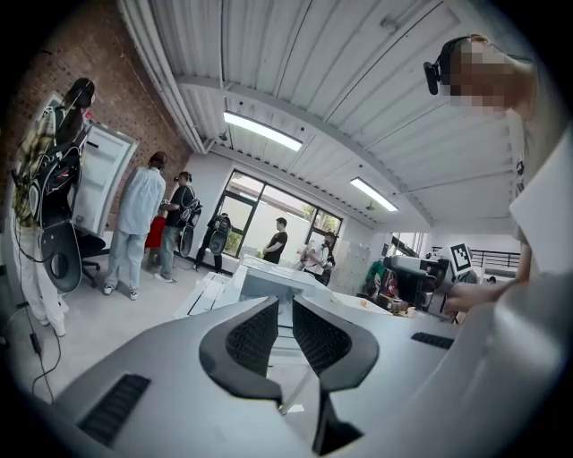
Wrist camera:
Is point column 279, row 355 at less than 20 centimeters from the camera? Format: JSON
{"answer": false}

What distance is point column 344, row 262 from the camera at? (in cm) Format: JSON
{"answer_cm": 346.5}

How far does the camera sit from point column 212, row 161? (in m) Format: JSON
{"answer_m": 3.001}

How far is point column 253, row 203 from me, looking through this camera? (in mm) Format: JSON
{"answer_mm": 3527}

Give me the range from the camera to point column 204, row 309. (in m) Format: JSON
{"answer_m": 0.512}

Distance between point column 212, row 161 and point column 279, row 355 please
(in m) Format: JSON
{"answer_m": 3.917}

